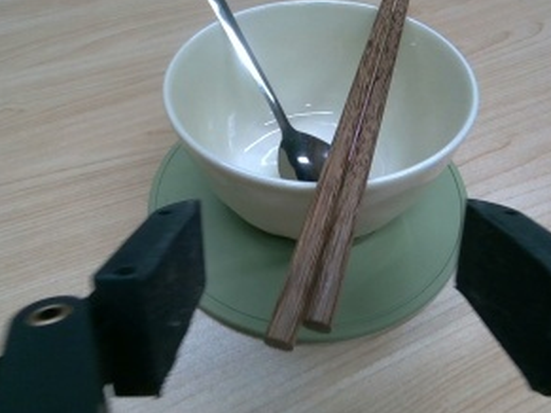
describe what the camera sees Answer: A cream bowl with a metal spoon in it and wooden chopsticks across its rim sits on a round green mat or saucer on a light wood table, with dark gripper fingers on both sides.
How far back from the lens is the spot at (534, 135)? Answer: Roughly 23.4 cm.
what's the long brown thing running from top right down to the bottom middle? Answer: a pair of wooden chopsticks
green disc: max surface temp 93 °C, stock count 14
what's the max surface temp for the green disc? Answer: 93 °C
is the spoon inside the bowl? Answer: Yes, its head is resting inside the bowl.
